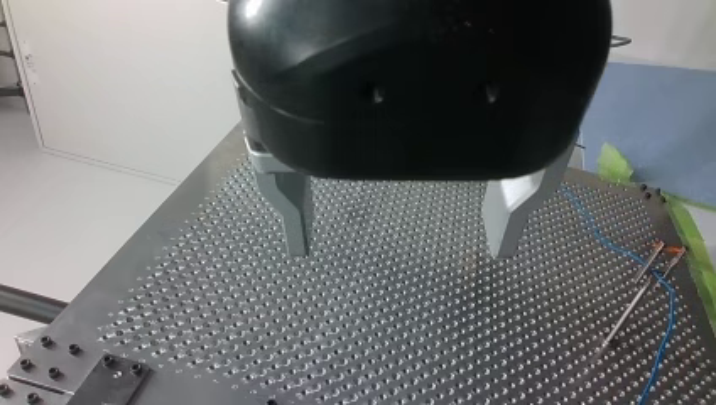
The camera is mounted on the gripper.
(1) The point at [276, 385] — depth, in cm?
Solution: 53.6 centimetres.
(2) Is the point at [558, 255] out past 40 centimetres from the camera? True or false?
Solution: True.
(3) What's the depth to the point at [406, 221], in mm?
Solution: 797 millimetres.
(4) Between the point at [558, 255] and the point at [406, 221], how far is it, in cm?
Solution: 23.8 centimetres.
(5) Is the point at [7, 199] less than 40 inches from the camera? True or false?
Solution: False.
